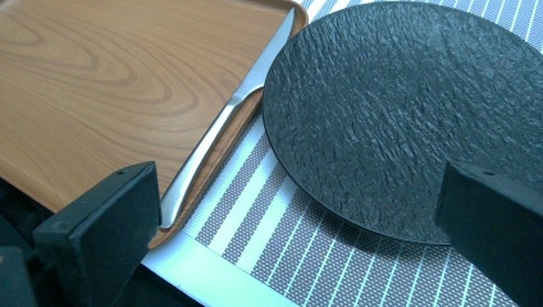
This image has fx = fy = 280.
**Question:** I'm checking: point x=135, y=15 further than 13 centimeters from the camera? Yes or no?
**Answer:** Yes

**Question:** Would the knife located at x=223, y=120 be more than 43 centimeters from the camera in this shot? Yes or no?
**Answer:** No

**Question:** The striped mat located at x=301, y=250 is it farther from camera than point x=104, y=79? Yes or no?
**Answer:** No

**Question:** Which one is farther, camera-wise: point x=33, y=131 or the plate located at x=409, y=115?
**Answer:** Point x=33, y=131

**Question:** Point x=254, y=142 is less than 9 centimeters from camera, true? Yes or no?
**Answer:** No

